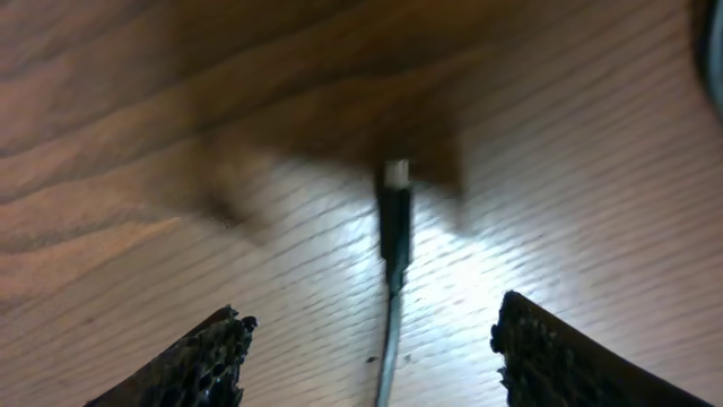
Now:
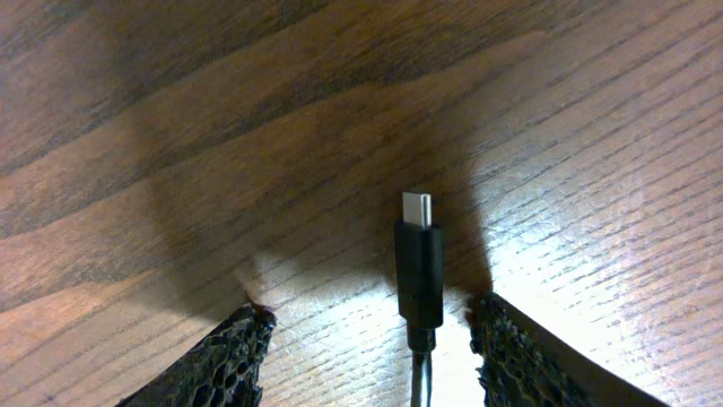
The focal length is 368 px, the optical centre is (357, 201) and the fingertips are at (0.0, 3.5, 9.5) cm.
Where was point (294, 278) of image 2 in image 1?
[295, 229]
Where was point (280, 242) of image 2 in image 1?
[287, 198]
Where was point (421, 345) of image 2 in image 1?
[394, 279]
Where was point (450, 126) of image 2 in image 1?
[426, 112]
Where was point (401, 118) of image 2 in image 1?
[387, 103]
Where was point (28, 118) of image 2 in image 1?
[98, 87]
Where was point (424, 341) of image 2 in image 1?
[396, 276]
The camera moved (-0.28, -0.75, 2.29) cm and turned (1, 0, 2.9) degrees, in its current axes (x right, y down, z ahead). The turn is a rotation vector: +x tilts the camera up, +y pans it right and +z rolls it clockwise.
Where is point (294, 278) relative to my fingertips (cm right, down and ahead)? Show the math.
In image 1: (295, 229)
Lens distortion: small
Corrected for the turn = (295, 229) rotated by (-1, 0, -2.9) degrees = (297, 239)
Shift in y = 239 - 278 = -39 px
Pixels from centre = 239 - 201 = 38 px
Depth = (focal length × move down - pixels from centre × move ahead) / shift = (368 × (-0.75) - 38 × 2.29) / (-39) = (-276 - 87.02) / (-39) = -363.02 / (-39) = 9.3 cm
Right of the camera = (x - centre x) × depth / focal length = (294 - 357) × 9.3 / 368 = -1.6 cm
Down from the camera = (y - centre y) × depth / focal length = (278 - 201) × 9.3 / 368 = 1.9 cm
Offset = (right, down, depth) - fingertips = (-1.6, 1.9, 9.3) - (0.0, 3.5, 9.5) = (-1.6, -1.6, -0.2) cm
Would the fingertips close on that exact spot? maybe
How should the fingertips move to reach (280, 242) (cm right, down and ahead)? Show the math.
In image 1: (287, 198)
Lens distortion: small
Corrected for the turn = (287, 198) rotated by (-1, 0, -2.9) degrees = (287, 208)
Shift in y = 208 - 242 = -34 px
Pixels from centre = 208 - 201 = 7 px
Depth = (focal length × move down - pixels from centre × move ahead) / shift = (368 × (-0.75) - 7 × 2.29) / (-34) = (-276 - 16.03) / (-34) = -292.03 / (-34) = 8.6 cm
Right of the camera = (x - centre x) × depth / focal length = (280 - 357) × 8.6 / 368 = -1.8 cm
Down from the camera = (y - centre y) × depth / focal length = (242 - 201) × 8.6 / 368 = 1.0 cm
Offset = (right, down, depth) - fingertips = (-1.8, 1.0, 8.6) - (0.0, 3.5, 9.5) = (-1.8, -2.5, -0.9) cm
Would the fingertips close on that exact spot? no
